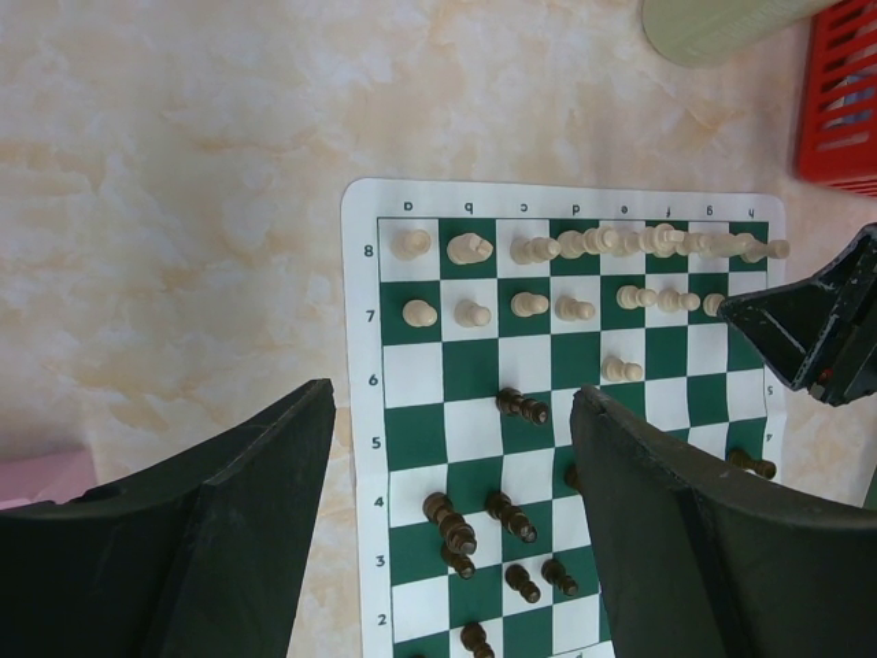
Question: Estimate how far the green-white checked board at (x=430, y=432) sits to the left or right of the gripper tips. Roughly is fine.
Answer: 11 mm left.

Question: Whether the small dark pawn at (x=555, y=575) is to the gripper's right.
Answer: Yes.

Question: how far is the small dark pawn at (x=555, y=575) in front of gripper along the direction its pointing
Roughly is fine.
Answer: Roughly 22 mm.

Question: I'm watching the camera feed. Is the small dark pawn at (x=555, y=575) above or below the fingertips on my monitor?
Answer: Below.

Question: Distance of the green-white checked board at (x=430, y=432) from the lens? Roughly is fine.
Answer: Roughly 325 mm.

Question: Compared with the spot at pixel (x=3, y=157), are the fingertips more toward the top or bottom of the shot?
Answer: Bottom.

